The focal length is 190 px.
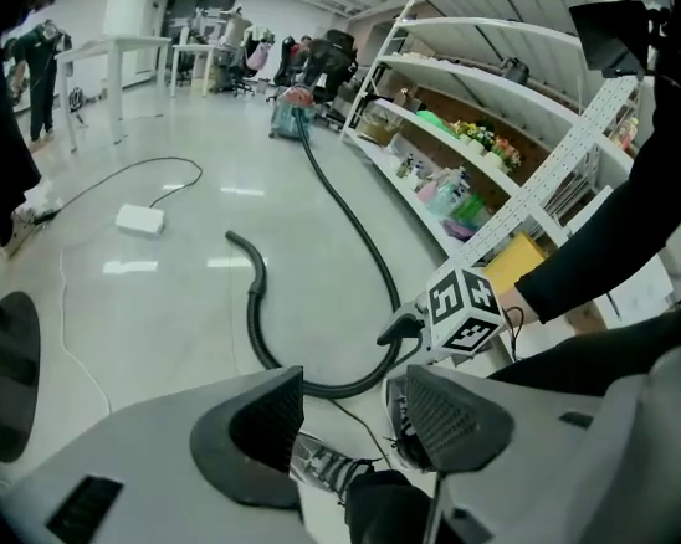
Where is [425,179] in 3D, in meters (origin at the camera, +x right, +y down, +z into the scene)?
(0.557, -0.624, 1.106)

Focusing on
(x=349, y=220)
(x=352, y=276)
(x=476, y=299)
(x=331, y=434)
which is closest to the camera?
(x=476, y=299)

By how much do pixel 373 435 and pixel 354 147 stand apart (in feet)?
8.395

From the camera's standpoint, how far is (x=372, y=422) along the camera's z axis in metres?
0.436

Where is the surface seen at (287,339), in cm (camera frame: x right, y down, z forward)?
(-15.5, 19.5, 52.1)

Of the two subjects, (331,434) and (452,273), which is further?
(331,434)

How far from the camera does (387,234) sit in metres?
1.062

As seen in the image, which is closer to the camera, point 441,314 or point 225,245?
point 441,314

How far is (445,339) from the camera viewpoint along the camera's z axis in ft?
0.630

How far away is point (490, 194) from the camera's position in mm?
1177

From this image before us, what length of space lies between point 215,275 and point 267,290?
0.177 meters

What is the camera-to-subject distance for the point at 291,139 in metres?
1.496

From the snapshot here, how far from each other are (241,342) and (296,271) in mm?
308

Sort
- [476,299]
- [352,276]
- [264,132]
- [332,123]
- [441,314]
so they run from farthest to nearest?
[332,123], [264,132], [352,276], [441,314], [476,299]

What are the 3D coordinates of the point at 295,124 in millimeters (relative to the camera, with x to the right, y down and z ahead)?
(-401, -1236, 1344)

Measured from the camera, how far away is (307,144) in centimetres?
119.2

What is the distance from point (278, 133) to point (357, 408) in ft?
6.291

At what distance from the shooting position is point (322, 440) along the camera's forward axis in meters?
0.374

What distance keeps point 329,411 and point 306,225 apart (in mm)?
733

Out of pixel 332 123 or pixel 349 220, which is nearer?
pixel 349 220

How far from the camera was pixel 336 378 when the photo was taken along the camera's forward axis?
0.497m

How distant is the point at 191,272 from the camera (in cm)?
52.5

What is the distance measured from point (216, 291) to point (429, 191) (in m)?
1.227
